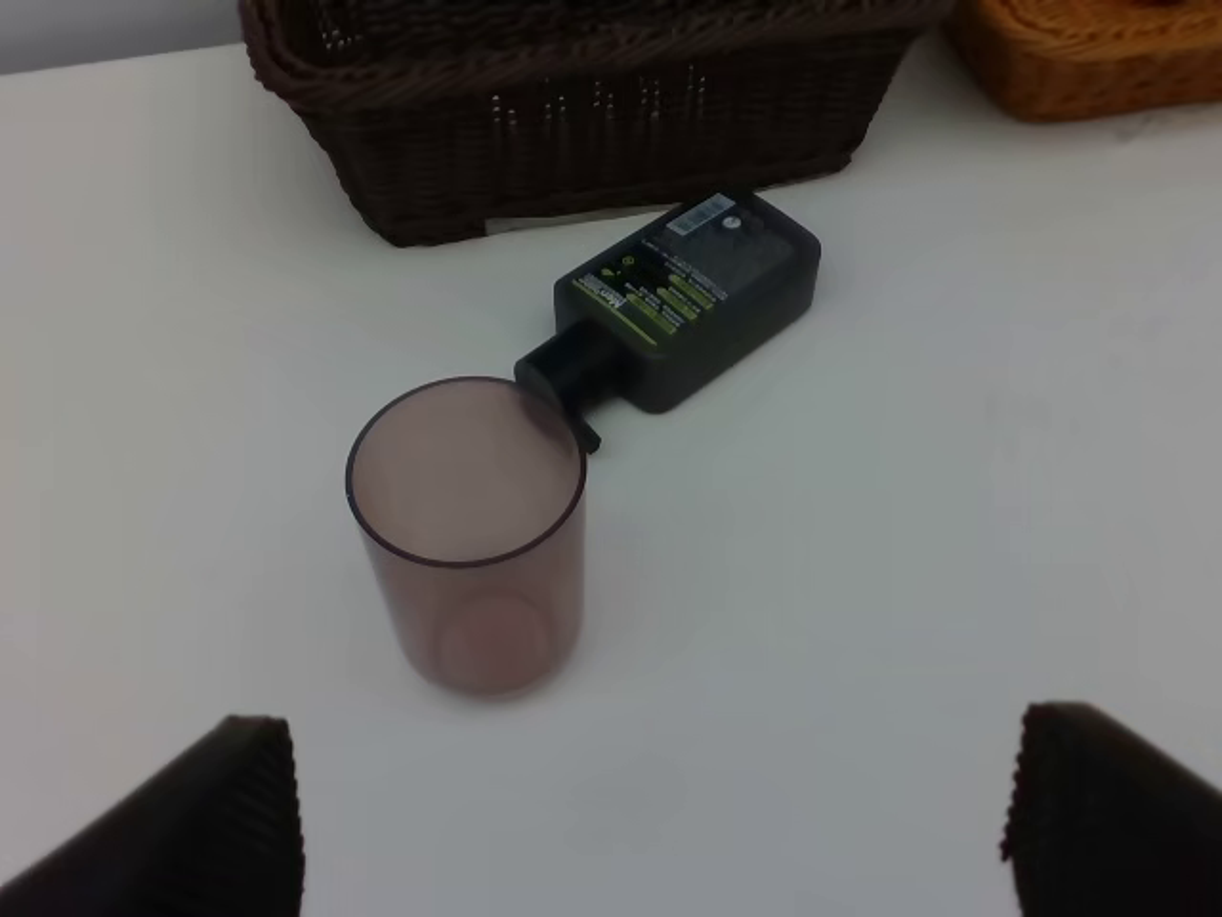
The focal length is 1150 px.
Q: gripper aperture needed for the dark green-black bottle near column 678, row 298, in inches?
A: Roughly 2.7 in.
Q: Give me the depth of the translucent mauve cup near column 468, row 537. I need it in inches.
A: That's 15.4 in.
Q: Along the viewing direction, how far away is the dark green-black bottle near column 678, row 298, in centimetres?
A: Its depth is about 45.7 cm.
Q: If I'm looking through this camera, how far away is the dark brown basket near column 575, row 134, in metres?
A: Roughly 0.496 m from the viewpoint.
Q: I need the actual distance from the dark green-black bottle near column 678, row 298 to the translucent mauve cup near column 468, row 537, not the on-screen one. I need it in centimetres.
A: Just about 13.4 cm.
